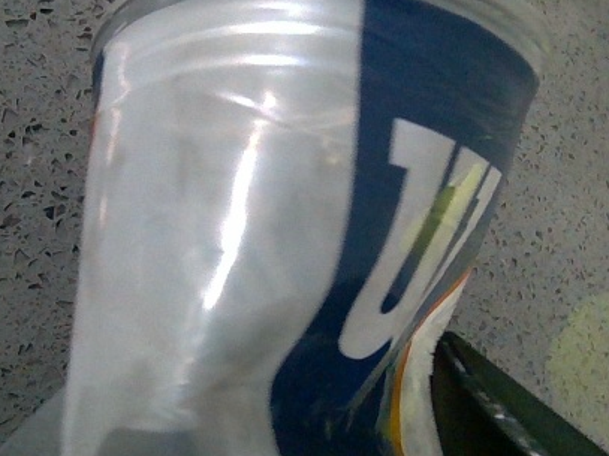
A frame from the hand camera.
Distance from the fingertips to the tennis can near [273, 268]: 0.035 metres.
